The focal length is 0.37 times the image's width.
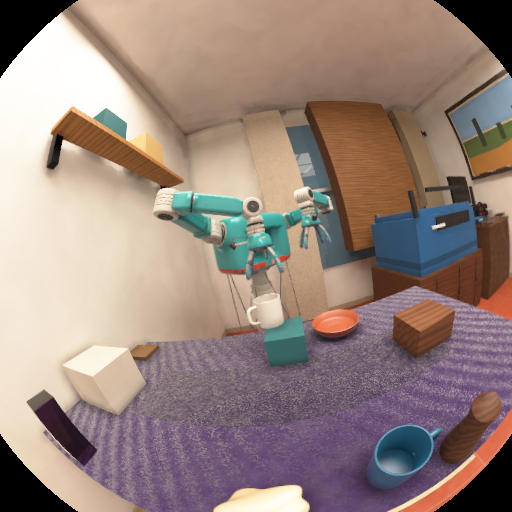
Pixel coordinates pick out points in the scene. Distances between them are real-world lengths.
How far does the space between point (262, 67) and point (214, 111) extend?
80.1 centimetres

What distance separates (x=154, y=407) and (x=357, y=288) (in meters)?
2.30

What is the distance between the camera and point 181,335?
1.21 meters

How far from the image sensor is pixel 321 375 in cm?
41.3

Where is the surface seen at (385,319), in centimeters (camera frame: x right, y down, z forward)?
(49.1, 24.1, 56.7)

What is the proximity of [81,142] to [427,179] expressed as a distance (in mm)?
3453

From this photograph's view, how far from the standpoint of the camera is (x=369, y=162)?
1.61 meters

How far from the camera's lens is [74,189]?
50.6 centimetres

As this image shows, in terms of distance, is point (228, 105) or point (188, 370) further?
point (228, 105)

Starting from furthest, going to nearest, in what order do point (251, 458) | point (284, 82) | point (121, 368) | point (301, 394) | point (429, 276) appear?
point (284, 82) → point (429, 276) → point (121, 368) → point (301, 394) → point (251, 458)

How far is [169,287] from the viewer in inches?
48.44

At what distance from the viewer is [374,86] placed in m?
1.31

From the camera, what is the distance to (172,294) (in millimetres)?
1247

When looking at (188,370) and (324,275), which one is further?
(324,275)

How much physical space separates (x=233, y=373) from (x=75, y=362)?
546mm

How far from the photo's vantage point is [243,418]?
12.52 inches

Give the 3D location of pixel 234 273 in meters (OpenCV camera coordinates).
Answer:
(-0.108, 0.088, 0.935)

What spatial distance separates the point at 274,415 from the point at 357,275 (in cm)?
211.1

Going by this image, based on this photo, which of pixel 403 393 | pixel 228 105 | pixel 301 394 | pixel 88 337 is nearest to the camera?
pixel 403 393

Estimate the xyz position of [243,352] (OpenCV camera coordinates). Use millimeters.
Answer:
(-46, 359, 635)

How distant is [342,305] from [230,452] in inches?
85.45

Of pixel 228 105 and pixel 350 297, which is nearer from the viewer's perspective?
pixel 228 105

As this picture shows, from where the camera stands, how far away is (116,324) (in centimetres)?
65.8
